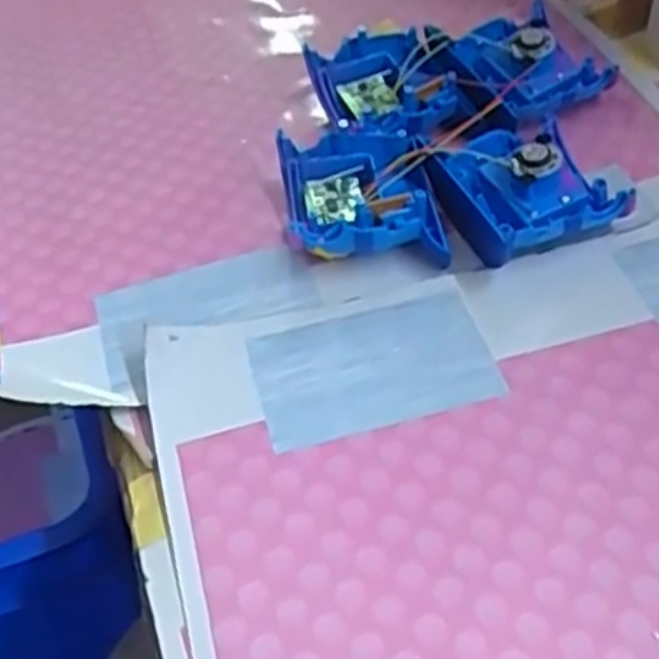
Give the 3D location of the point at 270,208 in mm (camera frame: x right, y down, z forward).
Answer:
(-33, -68, 510)

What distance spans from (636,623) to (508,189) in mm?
234

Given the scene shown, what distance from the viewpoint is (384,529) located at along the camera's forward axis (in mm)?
366

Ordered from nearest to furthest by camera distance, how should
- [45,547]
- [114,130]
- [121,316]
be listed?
1. [121,316]
2. [45,547]
3. [114,130]

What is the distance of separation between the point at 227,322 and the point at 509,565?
0.598 ft

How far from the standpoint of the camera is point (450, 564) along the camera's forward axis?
35.3 centimetres

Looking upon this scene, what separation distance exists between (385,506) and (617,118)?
0.304 meters

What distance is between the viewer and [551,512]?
0.365 metres

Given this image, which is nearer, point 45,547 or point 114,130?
point 45,547

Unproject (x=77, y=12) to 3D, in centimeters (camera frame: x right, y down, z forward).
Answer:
(-19.0, -23.9, 69.0)

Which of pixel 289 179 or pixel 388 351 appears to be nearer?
pixel 388 351

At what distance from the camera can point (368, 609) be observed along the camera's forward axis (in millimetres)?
342

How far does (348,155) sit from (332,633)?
0.856 feet

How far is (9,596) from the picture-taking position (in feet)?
1.697

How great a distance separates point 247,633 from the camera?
0.340 meters

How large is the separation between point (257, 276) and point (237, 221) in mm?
47

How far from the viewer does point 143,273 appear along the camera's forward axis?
1.600 feet

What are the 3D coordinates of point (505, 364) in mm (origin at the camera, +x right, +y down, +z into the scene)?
(82, 16, 418)

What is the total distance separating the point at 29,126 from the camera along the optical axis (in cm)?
59.8

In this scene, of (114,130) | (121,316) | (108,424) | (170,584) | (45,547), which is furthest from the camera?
(114,130)

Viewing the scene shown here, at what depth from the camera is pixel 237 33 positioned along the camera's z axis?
673 millimetres

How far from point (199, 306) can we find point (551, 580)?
217 millimetres

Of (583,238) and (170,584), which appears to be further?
(583,238)
